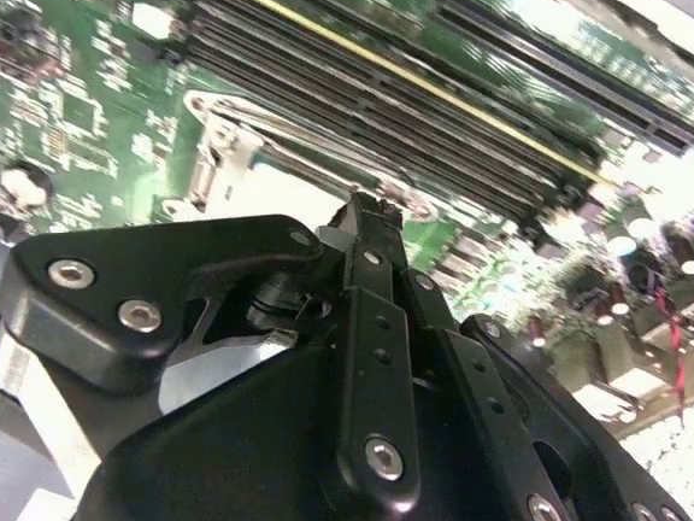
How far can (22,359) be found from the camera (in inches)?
2.69

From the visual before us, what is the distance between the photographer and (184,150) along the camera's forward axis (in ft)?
0.614

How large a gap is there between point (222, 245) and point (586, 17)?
120 millimetres

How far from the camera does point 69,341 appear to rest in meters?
0.065

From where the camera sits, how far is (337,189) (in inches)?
7.10

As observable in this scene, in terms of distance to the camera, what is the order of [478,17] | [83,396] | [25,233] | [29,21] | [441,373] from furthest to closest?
[25,233] > [29,21] > [478,17] > [441,373] > [83,396]

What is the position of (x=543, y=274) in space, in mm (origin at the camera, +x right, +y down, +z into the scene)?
(81, 6, 198)

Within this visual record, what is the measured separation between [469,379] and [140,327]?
0.185ft

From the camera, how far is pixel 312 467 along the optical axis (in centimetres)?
6.5

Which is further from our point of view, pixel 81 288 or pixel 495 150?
pixel 495 150

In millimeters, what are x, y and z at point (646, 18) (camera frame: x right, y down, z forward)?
(46, -37, 72)

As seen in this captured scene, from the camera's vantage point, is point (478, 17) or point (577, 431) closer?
point (577, 431)

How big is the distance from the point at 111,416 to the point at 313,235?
6.3cm

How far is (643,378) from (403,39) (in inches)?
6.12

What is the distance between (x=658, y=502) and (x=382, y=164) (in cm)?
12.6

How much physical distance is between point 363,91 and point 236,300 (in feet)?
0.287

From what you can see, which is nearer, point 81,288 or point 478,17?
point 81,288

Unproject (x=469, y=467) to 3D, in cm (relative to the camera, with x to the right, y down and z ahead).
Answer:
(1.9, 3.2, 7.6)

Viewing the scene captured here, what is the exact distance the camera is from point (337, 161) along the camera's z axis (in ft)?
0.575

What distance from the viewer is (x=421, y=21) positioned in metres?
0.141

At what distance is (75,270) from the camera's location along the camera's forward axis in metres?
0.069

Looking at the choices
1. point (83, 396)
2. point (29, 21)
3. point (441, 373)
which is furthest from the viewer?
point (29, 21)

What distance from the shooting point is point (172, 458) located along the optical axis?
0.185ft
